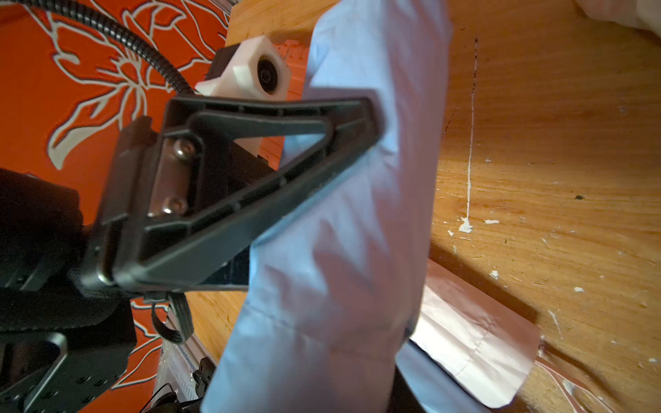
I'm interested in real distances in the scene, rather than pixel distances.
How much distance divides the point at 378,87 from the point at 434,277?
0.584ft

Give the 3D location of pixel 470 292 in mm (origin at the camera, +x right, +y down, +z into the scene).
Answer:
(123, 71, 193)

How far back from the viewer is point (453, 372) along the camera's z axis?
7.16 inches

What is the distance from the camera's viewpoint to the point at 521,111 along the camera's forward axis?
20.3 centimetres

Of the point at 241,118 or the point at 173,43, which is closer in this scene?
the point at 241,118

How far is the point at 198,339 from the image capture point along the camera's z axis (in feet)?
1.67

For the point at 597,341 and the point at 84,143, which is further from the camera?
the point at 84,143

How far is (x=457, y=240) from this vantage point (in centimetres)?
22.2

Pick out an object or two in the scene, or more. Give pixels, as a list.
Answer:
- sleeve [357,232]

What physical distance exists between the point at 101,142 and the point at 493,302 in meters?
0.67

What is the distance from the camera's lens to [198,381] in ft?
1.48

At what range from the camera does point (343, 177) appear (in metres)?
0.07

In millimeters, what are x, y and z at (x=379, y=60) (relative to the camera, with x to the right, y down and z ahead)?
(18, -42, 74)

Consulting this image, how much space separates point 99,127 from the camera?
0.46 metres

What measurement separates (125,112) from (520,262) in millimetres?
681

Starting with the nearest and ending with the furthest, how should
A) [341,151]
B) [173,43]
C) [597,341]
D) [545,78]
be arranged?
[341,151], [597,341], [545,78], [173,43]

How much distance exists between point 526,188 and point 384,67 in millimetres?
198

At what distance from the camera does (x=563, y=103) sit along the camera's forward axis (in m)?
0.19
